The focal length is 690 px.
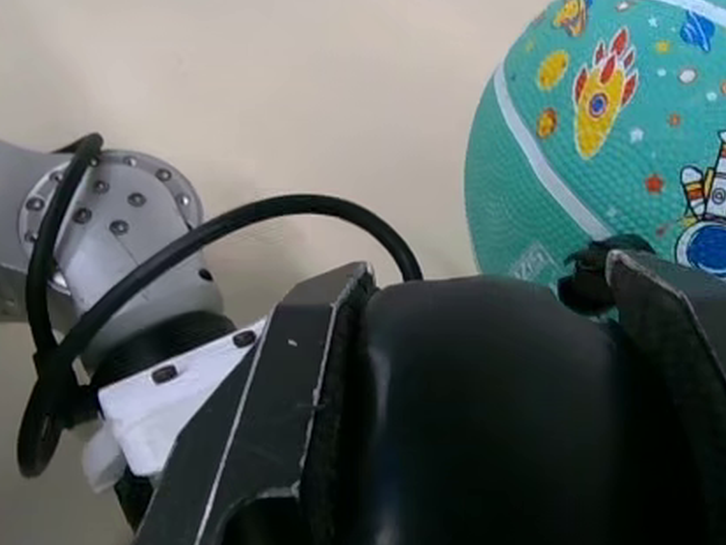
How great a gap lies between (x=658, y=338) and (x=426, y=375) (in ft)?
0.090

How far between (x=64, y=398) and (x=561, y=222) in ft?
0.512

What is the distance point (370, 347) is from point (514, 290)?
0.020 metres

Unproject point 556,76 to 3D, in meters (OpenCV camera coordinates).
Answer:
(0.058, -0.059, 0.198)

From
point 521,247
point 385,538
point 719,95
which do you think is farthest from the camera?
point 521,247

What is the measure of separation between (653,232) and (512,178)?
48 mm

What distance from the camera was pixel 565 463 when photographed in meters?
0.065

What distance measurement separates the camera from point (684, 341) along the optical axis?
0.068 m

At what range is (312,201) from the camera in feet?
0.662

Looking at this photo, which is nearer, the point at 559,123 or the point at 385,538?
the point at 385,538

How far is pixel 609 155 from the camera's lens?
0.181m

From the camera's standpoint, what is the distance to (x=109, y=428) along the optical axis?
0.191 m

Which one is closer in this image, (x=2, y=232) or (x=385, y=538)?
(x=385, y=538)

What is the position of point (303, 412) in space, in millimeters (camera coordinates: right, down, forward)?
(-5, 13, 64)

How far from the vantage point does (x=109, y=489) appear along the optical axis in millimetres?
255

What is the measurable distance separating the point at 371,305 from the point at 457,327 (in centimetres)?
1.3

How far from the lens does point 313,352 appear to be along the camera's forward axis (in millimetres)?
70

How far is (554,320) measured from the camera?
0.077 m

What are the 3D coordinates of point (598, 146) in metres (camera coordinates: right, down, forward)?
(0.065, -0.035, 0.183)

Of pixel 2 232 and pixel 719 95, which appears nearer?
pixel 719 95

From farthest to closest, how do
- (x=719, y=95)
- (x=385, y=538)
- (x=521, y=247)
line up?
(x=521, y=247) → (x=719, y=95) → (x=385, y=538)

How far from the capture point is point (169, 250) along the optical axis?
19.3 cm

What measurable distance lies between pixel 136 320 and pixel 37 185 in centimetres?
6.1
